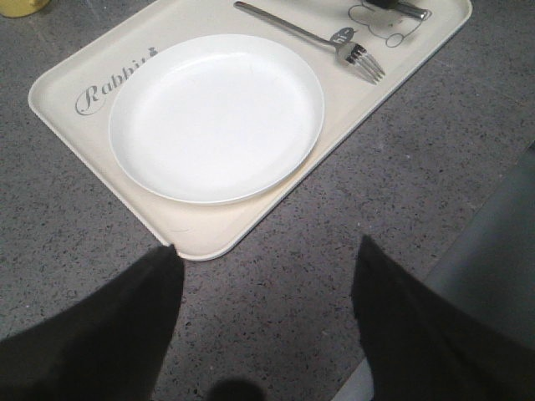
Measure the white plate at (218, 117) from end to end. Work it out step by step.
Actual size ~ 18.2 cm
Edges: (110, 119), (323, 119)
Apparent size = 323 - 110 = 213 px
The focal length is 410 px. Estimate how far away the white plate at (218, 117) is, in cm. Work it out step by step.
Depth = focal length * actual size / apparent size = 410 * 18.2 / 213 = 35.0 cm
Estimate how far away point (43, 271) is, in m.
0.309
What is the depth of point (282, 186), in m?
0.324
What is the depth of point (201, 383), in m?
0.262
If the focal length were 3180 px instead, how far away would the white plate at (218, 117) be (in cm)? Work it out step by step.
Depth = focal length * actual size / apparent size = 3180 * 18.2 / 213 = 271.7 cm
